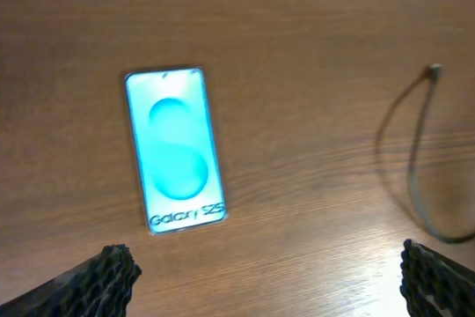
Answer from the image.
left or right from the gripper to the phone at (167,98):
Left
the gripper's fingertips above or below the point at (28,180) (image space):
Below
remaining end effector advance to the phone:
19 centimeters
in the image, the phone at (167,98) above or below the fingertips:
Above
